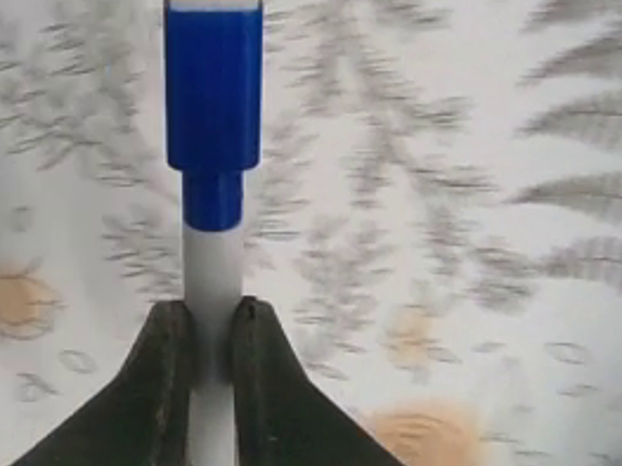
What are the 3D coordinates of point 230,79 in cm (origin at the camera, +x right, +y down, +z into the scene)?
(-1.1, -2.0, 12.1)

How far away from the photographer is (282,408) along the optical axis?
0.317ft

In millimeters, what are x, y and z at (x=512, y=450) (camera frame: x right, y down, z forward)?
(56, 61, 271)

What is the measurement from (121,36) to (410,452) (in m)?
0.14

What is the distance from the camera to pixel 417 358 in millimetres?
250

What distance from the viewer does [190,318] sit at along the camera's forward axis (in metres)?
0.14

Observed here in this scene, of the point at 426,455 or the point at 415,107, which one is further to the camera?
the point at 426,455

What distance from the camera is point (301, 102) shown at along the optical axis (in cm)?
21.5

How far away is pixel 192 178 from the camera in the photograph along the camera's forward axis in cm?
12.8

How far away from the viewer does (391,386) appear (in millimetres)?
252

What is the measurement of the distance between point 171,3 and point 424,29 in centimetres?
11.0

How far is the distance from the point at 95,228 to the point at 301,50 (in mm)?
62

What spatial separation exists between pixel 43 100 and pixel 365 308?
3.78 inches

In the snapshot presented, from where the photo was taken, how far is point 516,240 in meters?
0.24

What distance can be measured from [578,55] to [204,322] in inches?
5.27

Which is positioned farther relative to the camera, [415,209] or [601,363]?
[601,363]

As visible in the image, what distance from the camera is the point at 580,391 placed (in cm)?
26.9

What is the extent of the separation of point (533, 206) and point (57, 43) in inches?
4.90

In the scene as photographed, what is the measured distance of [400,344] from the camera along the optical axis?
9.73 inches

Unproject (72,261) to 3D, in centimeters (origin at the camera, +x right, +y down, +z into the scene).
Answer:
(-5.6, 0.7, 21.5)
